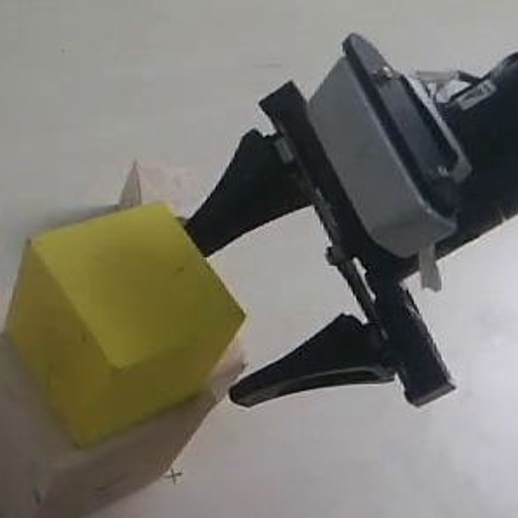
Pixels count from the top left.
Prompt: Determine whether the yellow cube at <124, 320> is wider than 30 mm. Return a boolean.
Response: true

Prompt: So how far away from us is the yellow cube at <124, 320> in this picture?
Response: about 29.2 cm

